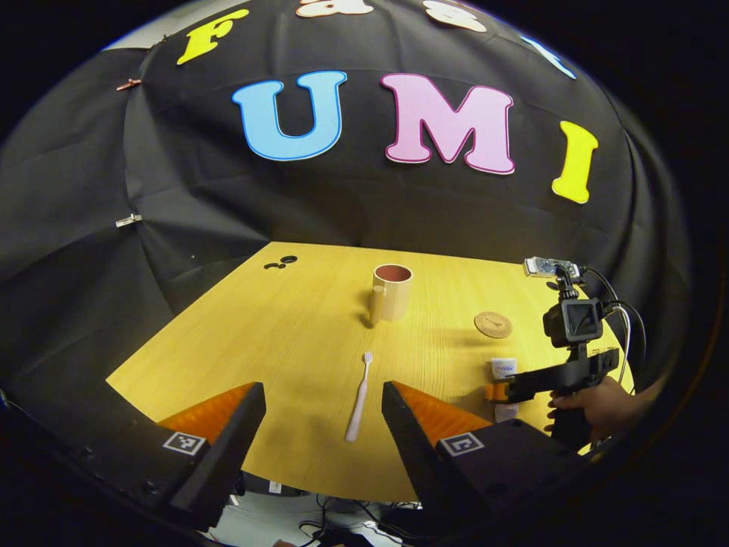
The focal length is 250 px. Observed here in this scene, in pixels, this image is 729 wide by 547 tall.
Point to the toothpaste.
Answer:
[504, 368]

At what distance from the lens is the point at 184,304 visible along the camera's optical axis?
0.69m

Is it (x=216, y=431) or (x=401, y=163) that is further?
(x=401, y=163)

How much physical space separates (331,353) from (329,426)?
0.483ft

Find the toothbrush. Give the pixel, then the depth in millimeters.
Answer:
(362, 393), 306 millimeters

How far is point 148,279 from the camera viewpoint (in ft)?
1.85

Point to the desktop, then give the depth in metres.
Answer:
(296, 334), 0.416 metres

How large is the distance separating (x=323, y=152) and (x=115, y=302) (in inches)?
31.91

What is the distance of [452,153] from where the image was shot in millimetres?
531

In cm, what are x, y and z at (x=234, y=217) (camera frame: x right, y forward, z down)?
(-43.2, 71.7, -22.0)

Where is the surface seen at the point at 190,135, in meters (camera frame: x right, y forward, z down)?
(-0.533, 0.512, -0.524)

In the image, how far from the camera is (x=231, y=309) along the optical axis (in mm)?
465

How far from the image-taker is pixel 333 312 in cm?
48.6

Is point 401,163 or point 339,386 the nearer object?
point 339,386

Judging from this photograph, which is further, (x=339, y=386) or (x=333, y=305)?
(x=333, y=305)

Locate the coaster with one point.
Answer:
[493,324]

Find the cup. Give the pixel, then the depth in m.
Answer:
(391, 292), 0.437 m

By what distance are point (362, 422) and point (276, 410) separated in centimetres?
11.9

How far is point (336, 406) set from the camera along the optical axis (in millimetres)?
288

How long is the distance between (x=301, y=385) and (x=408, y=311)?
28.1 centimetres

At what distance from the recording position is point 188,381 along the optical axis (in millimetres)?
278

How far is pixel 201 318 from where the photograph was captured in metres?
0.42
